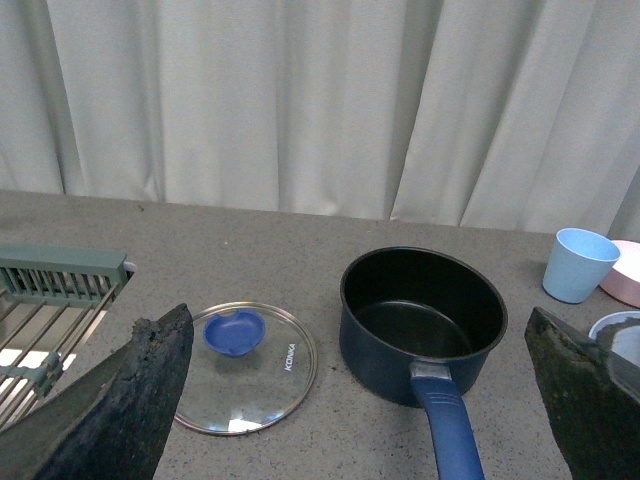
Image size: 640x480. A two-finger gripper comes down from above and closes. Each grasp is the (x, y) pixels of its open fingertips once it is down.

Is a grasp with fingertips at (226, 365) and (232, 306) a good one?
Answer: No

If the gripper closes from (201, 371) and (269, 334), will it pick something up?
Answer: Yes

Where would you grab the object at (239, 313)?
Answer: [[195, 357], [275, 347]]

